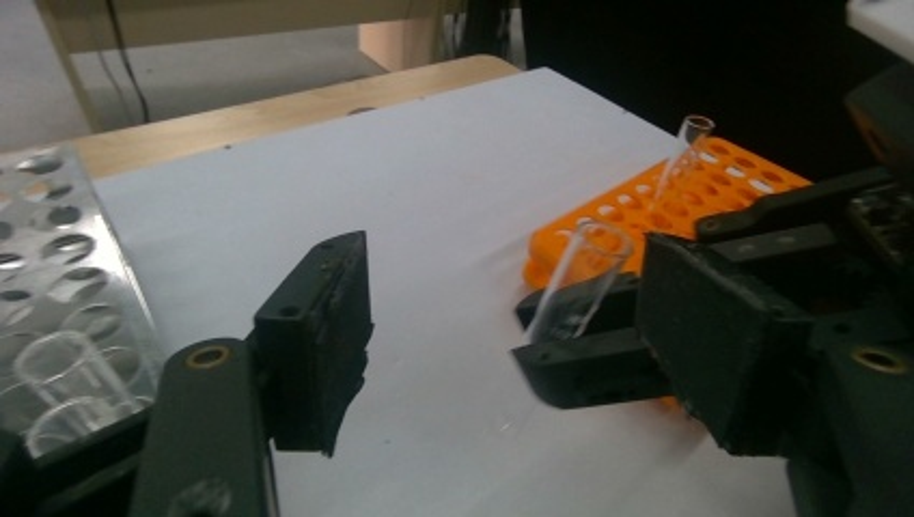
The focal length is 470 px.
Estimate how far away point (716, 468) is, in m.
0.236
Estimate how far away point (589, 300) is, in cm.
14.0
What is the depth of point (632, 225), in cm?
29.7
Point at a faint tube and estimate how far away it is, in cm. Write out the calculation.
Location: (557, 306)
Opposite edges: (552, 274), (600, 303)
Size in pixels = sqrt((600 - 552)**2 + (303 - 274)**2) = 56 px
Physical size ~ 1.7 cm
Distance = focal length * physical size / size in pixels = 470 * 1.7 / 56 = 14.3 cm
